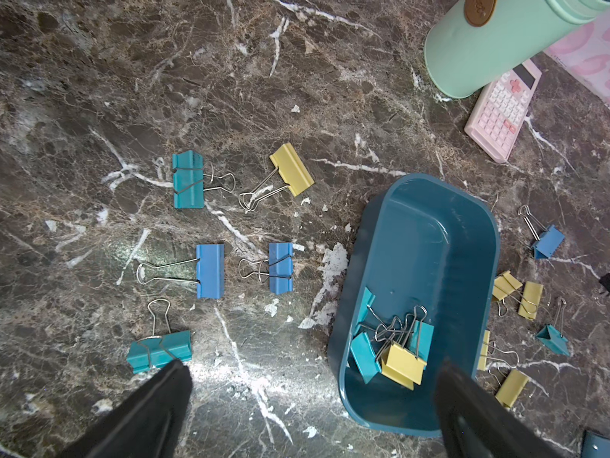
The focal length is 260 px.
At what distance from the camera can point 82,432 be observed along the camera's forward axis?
23.8cm

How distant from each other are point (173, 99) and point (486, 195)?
0.432m

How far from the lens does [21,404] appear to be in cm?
22.6

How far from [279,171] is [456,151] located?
0.866 feet

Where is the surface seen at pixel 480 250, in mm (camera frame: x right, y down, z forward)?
(218, 25, 314)

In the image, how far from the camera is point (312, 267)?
30.2 centimetres

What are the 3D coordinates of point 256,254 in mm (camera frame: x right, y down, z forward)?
(-54, 27, 285)

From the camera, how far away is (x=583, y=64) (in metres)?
0.452

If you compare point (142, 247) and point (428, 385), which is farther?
point (428, 385)

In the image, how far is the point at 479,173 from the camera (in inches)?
14.88

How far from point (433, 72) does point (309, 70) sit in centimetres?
17.9

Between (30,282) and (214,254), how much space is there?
15.6 centimetres

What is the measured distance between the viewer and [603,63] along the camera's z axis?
1.458 feet

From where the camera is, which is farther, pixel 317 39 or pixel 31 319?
pixel 317 39

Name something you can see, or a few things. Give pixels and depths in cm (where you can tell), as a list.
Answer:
- brown round badge (480, 12)
- mint-green cylindrical cup (476, 60): 30.6 cm

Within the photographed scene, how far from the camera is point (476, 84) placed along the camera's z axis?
1.118 feet

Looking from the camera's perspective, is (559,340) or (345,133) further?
(559,340)

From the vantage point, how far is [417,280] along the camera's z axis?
1.108 feet
